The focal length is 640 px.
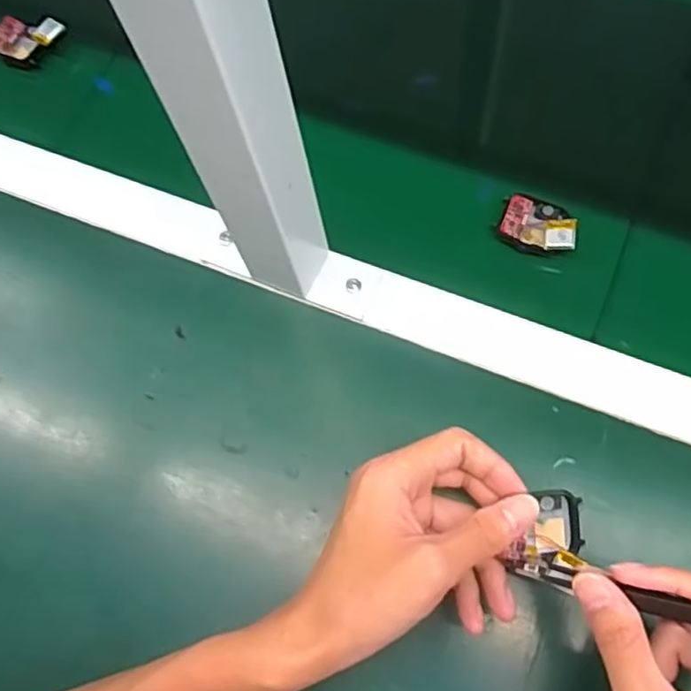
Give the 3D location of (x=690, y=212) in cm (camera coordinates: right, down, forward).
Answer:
(77.4, -29.6, 141.0)

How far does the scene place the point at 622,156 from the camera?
4.732ft

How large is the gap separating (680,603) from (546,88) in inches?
54.42

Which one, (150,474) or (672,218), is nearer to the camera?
(150,474)

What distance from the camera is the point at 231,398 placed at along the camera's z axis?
16.15 inches

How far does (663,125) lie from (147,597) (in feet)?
4.624

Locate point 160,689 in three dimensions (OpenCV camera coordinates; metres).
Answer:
(-0.084, 0.157, 0.292)

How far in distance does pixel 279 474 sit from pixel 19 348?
19.4 cm

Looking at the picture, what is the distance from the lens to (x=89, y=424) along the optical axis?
41.2 cm

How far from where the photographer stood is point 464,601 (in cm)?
31.6

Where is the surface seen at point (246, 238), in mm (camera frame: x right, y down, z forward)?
(-56, -60, 377)

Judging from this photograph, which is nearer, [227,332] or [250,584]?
[250,584]

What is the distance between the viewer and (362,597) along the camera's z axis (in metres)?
0.281

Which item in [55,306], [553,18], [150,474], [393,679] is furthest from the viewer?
[553,18]

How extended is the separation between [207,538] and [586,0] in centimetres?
133.6

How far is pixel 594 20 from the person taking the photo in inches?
51.55

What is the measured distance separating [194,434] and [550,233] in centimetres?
26.1

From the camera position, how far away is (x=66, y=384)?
42.5cm

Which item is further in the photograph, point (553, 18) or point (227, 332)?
point (553, 18)

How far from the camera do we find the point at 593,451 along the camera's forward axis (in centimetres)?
37.5

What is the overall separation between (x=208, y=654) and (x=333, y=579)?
6.6 centimetres

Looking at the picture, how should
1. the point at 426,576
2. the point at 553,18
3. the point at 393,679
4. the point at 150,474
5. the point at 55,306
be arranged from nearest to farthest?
the point at 426,576 → the point at 393,679 → the point at 150,474 → the point at 55,306 → the point at 553,18

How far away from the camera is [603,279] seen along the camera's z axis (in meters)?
0.420
